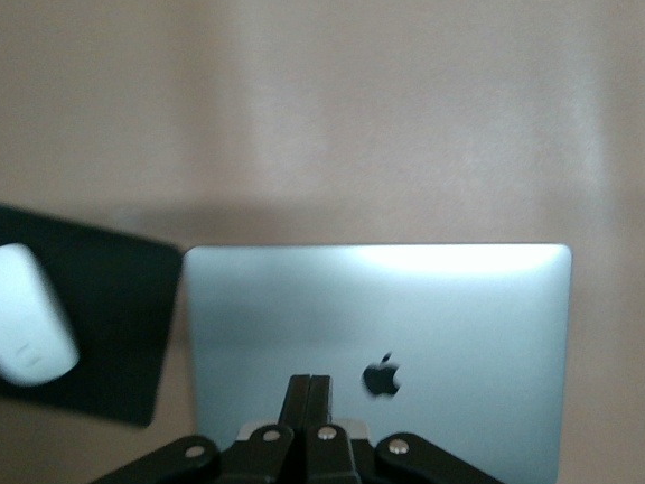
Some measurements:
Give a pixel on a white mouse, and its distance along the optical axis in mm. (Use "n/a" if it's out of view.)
(21,316), 338 millimeters
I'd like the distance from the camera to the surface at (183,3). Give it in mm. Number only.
322
